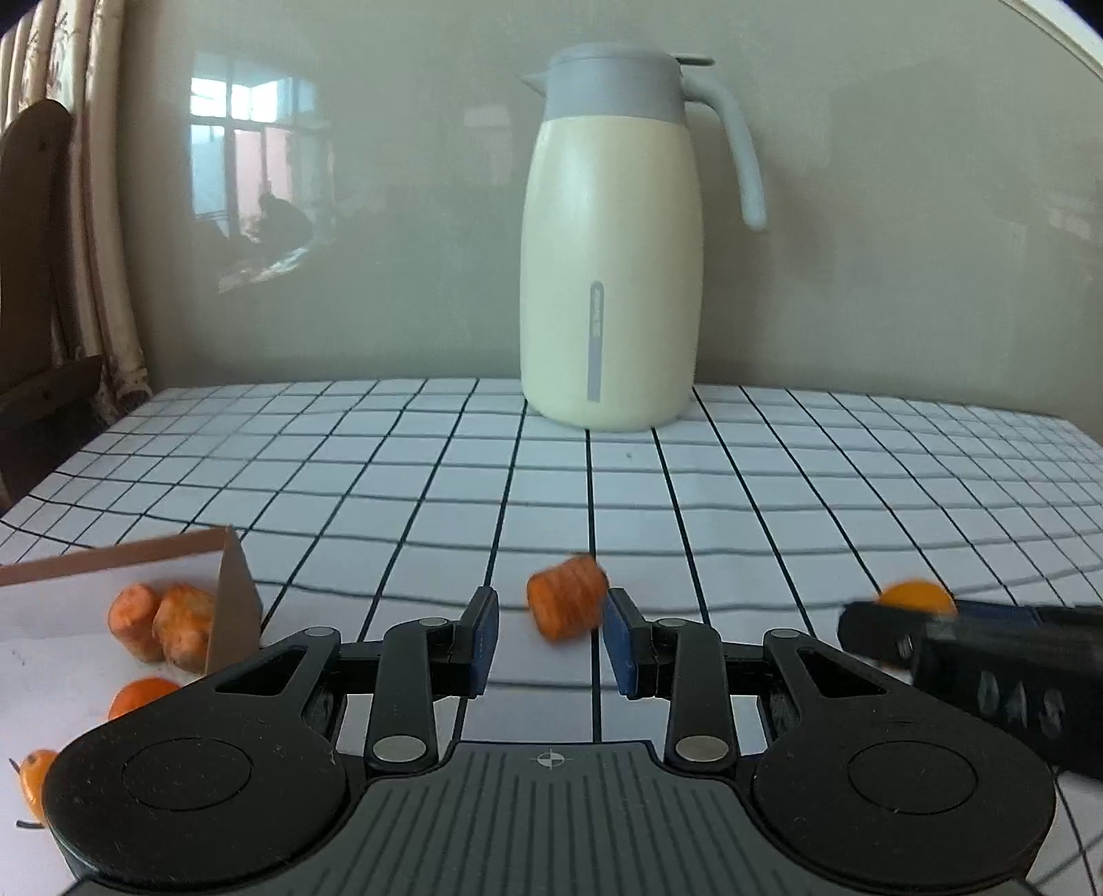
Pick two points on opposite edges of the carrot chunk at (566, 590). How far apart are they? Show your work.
Actual span: about 3.0 cm
Opposite edges: (555, 565), (586, 634)
Apparent span = sqrt((586 - 555)^2 + (634 - 565)^2) = 76 px
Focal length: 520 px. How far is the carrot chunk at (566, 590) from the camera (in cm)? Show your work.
Distance = focal length * actual span / apparent span = 520 * 3.0 / 76 = 20.5 cm
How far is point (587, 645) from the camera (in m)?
0.194
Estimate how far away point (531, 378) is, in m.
0.367
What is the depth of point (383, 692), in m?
0.073
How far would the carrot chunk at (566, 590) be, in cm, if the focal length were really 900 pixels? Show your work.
Distance = focal length * actual span / apparent span = 900 * 3.0 / 76 = 35.5 cm
